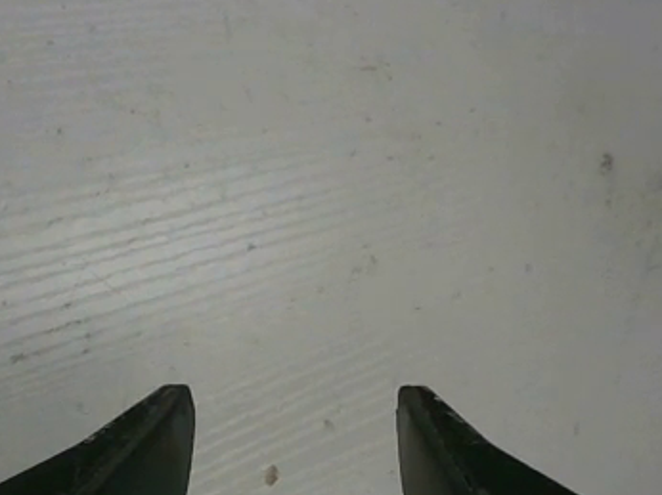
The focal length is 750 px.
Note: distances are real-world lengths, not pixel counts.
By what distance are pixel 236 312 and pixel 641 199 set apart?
197 mm

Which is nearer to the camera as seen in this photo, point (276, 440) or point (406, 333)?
point (276, 440)

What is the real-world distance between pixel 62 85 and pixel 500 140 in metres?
0.163

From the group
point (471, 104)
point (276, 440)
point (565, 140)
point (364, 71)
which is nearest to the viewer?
point (276, 440)

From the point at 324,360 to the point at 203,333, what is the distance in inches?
1.59

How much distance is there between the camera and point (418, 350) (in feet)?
0.826

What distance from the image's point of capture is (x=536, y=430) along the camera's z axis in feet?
0.875

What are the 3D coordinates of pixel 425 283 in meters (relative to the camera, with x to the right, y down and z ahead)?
(0.033, 0.013, 0.260)

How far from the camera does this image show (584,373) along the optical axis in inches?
11.22

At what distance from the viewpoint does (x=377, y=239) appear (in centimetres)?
25.6

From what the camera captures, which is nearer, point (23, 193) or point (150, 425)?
point (150, 425)

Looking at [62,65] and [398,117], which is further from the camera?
[398,117]

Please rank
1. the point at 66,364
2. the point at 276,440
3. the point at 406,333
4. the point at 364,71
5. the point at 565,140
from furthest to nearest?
the point at 565,140 → the point at 364,71 → the point at 406,333 → the point at 276,440 → the point at 66,364

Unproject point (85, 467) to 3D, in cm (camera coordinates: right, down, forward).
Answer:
(-3.3, 2.9, 9.7)

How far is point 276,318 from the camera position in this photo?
23.0 centimetres

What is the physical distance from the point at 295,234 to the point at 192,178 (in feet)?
0.122

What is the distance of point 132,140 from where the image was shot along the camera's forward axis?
0.733 ft

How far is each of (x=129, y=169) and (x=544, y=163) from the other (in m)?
0.167

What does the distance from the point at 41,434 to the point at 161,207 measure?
0.241ft

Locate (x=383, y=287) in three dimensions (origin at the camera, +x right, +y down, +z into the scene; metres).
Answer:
(0.018, 0.014, 0.252)

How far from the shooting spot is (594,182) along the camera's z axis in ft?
1.035

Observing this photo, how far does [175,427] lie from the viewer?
13.8 centimetres

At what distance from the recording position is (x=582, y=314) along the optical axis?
0.292 meters
